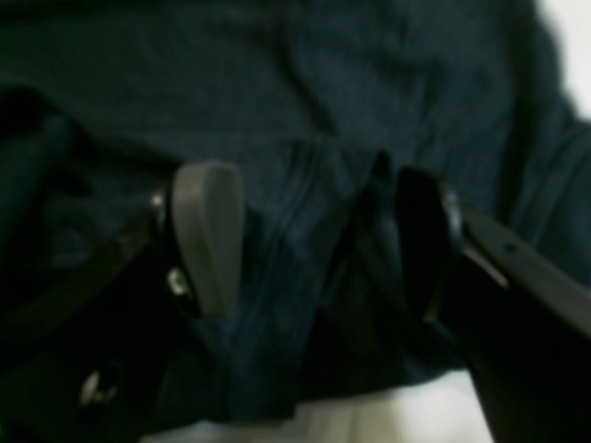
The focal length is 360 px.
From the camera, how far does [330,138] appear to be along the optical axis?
0.12m

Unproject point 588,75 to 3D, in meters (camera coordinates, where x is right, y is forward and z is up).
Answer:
(0.111, 0.129, 0.056)

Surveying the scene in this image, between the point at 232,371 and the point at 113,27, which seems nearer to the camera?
the point at 232,371

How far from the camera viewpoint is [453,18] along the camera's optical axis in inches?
5.08

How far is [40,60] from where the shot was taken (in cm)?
15.8

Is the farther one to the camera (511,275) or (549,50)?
(549,50)

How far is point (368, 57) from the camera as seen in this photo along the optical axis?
0.431 ft

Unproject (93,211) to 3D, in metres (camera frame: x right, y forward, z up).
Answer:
(-0.069, 0.128, 0.003)

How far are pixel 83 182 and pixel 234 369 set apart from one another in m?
0.09

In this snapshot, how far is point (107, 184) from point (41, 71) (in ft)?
0.22

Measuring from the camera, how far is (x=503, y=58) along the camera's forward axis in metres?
0.12

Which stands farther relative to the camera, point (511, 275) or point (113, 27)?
point (113, 27)

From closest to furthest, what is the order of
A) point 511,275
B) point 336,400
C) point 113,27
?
point 511,275
point 336,400
point 113,27

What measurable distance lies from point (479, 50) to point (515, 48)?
13mm

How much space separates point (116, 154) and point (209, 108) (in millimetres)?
38

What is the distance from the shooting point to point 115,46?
0.15 meters

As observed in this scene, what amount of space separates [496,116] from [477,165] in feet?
0.06

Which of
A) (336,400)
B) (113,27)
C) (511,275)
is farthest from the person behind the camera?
(113,27)

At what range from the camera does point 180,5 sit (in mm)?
152

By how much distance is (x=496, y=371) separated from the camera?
6.8cm

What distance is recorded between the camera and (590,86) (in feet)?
0.42

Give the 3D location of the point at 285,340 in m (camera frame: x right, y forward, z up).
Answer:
(-0.003, 0.111, -0.036)

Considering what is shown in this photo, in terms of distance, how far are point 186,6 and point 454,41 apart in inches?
4.28
